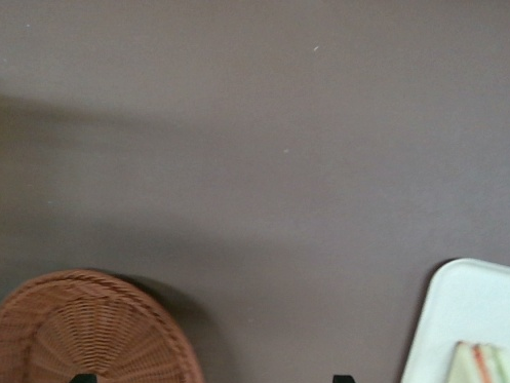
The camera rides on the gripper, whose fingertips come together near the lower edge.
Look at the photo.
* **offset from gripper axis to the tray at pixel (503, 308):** 280 mm right, 48 mm down
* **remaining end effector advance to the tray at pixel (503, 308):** 243 mm
